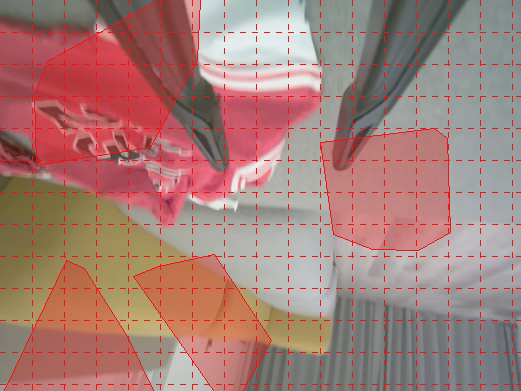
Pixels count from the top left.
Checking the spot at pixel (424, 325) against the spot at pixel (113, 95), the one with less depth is the spot at pixel (113, 95).
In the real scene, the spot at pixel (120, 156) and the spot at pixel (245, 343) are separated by 312.0 centimetres, point to point.
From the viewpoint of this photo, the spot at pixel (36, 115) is 27.5 centimetres away.
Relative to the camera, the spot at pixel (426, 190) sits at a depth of 27.5 centimetres.
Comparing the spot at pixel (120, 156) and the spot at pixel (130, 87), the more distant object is the spot at pixel (120, 156).
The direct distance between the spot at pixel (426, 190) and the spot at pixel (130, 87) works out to 30.2 centimetres.
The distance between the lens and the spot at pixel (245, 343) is 295.4 centimetres.
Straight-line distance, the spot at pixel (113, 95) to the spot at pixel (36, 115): 12.3 centimetres.
